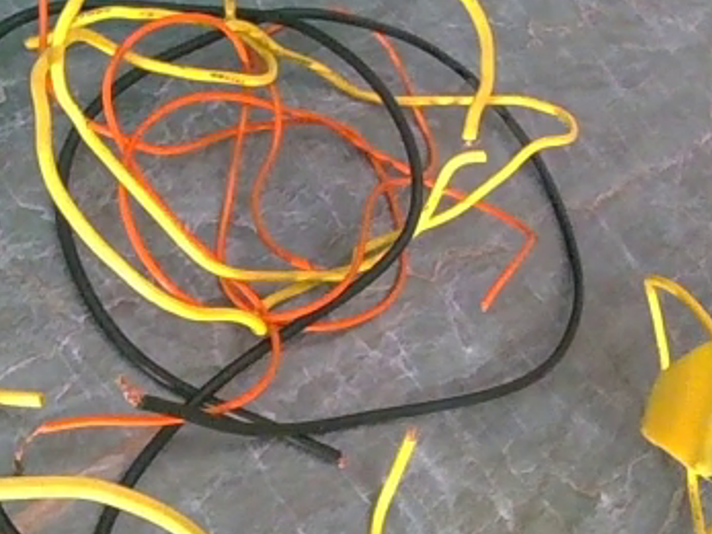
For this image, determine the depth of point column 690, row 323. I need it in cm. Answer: 27.7 cm
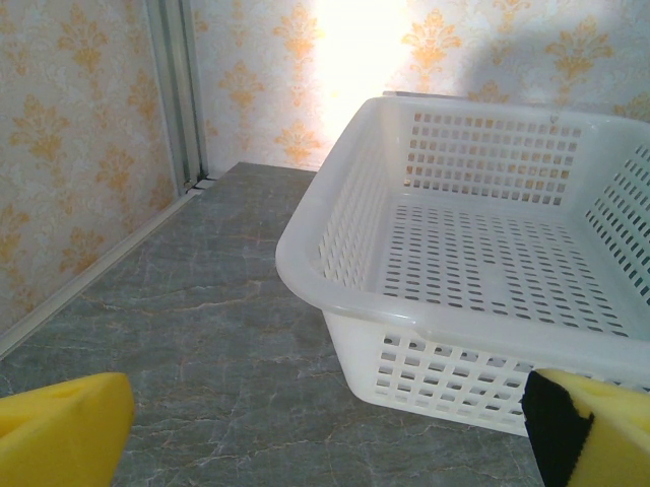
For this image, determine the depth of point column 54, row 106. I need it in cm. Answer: 34.0 cm
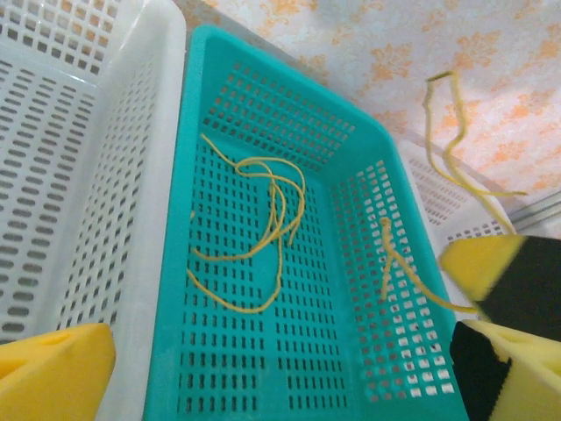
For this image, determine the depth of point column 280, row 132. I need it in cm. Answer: 39.9 cm
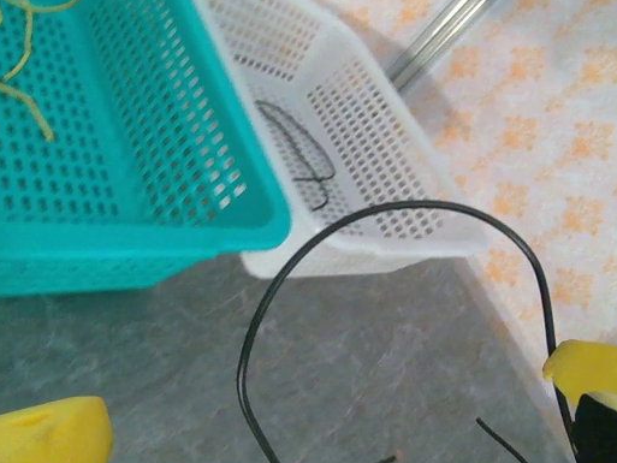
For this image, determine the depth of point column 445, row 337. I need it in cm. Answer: 51.0 cm
